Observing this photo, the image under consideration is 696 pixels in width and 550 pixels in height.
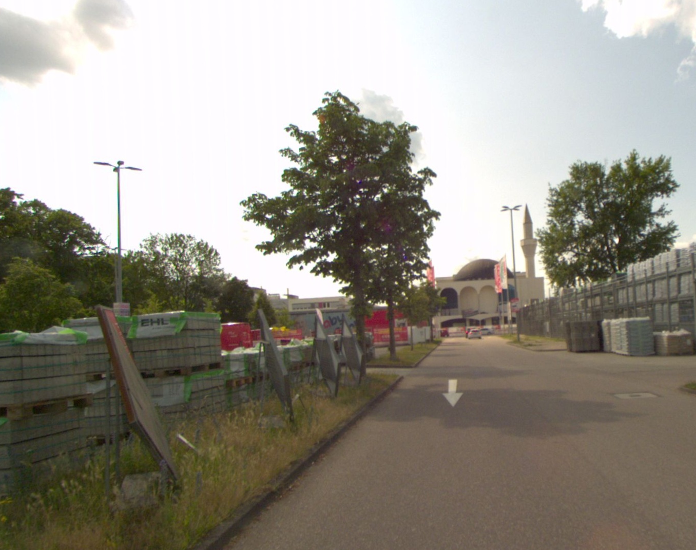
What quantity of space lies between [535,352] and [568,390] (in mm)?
16772

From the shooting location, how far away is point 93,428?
4.03 meters

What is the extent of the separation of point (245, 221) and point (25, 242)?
65.5m

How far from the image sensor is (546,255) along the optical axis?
195ft

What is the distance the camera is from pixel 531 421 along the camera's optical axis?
7307 millimetres

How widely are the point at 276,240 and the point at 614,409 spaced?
9.04m

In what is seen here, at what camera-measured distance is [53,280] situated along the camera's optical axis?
26.6 meters

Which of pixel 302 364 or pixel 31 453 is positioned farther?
pixel 302 364

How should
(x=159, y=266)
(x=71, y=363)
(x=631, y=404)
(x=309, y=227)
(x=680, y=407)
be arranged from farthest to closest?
(x=159, y=266), (x=309, y=227), (x=631, y=404), (x=680, y=407), (x=71, y=363)

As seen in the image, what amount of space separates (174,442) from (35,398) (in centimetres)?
131

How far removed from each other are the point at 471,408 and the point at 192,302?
7103 centimetres

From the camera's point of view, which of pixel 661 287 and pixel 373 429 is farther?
pixel 661 287

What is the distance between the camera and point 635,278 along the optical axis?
75.4ft

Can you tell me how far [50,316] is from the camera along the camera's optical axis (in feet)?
87.2

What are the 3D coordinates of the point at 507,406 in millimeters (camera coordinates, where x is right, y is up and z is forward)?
(3326, -2717, 9053)

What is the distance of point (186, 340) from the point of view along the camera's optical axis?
25.0 feet

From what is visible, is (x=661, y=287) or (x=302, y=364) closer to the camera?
(x=302, y=364)

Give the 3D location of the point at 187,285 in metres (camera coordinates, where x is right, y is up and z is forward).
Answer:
(-23.77, -2.20, 80.87)

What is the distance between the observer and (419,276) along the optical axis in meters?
20.9

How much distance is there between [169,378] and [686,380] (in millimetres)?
11787

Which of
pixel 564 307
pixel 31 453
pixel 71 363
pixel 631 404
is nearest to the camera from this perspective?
pixel 31 453

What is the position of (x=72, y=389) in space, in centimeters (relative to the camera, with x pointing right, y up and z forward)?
(-273, -121, 544)

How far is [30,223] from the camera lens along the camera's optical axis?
6743 centimetres
